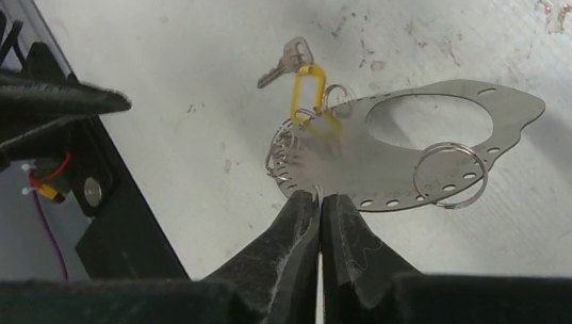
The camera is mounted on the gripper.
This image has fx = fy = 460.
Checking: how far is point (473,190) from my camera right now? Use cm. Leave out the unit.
26.1
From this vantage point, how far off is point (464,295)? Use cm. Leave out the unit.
3.2
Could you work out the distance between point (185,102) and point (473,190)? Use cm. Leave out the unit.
25.1
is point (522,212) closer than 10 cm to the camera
No.
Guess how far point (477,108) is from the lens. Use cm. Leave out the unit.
25.5
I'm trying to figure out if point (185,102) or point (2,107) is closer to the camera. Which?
point (2,107)
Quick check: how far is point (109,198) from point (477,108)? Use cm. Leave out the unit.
37.3
